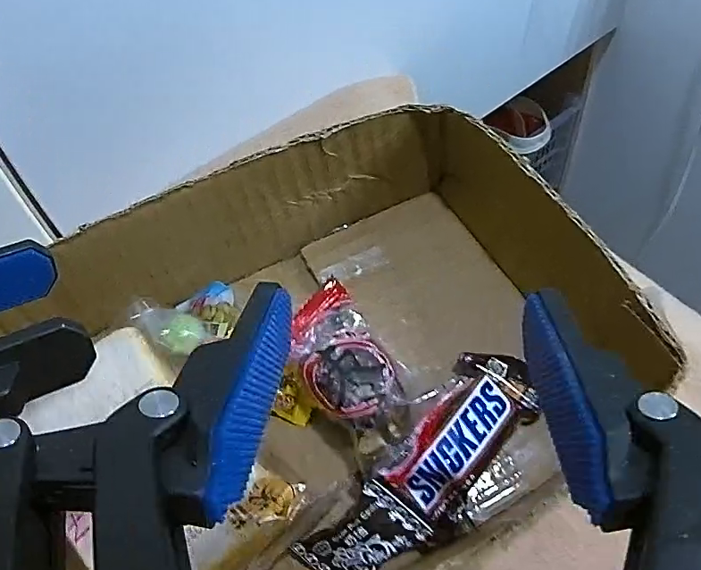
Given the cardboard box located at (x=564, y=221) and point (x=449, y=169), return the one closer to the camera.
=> cardboard box located at (x=564, y=221)
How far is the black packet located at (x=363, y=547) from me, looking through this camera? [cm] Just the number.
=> 17.8
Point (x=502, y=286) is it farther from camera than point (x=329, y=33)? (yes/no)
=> no
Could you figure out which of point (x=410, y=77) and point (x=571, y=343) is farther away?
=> point (x=410, y=77)
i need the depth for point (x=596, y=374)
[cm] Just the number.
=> 8.7
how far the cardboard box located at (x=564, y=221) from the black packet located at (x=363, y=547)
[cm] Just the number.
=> 14.0
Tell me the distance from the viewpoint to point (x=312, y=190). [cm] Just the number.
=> 25.0
